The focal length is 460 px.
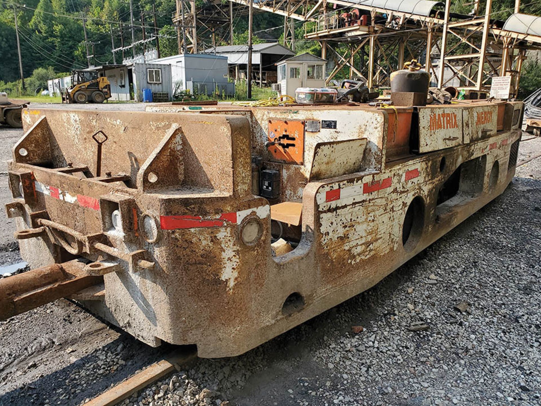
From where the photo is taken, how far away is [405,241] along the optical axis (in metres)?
4.24

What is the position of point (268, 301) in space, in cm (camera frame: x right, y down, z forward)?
(-1, 56, 262)

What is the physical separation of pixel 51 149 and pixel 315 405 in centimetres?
261

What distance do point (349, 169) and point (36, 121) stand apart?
2380 mm

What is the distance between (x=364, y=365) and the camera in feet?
9.39

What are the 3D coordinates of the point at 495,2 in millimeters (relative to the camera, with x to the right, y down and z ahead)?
(14387, -12794, 29280)

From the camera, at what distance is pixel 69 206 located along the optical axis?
2942 millimetres

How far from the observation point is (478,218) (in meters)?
6.08

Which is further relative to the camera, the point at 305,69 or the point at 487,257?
the point at 305,69

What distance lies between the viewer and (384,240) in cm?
352

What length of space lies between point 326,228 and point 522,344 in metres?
1.65

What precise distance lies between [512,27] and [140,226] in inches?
706

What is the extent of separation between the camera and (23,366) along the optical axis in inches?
107

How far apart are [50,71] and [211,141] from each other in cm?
7277

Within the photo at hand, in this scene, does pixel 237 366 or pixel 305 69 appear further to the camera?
pixel 305 69

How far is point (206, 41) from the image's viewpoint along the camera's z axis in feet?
193

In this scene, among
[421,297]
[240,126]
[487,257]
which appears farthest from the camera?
[487,257]

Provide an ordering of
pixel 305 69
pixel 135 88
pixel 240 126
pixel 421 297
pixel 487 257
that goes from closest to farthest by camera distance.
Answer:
pixel 240 126 → pixel 421 297 → pixel 487 257 → pixel 305 69 → pixel 135 88

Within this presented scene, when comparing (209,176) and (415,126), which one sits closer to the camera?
(209,176)

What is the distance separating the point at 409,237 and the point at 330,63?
155 feet

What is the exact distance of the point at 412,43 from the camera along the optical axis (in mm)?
28722

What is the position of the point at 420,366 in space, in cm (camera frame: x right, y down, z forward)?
(95, 104, 290)

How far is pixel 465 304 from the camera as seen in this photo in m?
3.71
